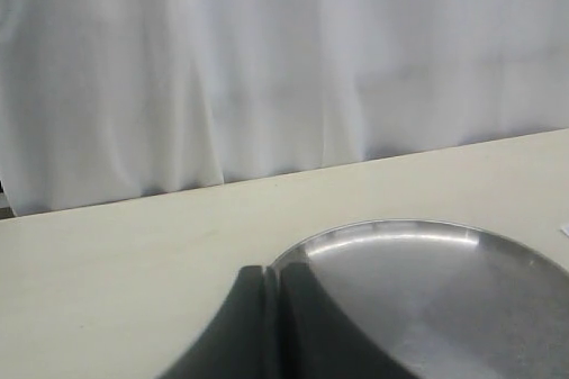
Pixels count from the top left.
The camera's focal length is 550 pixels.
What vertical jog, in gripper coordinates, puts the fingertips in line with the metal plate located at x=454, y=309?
16.9 cm down
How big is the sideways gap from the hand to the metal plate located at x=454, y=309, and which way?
13.7 cm right
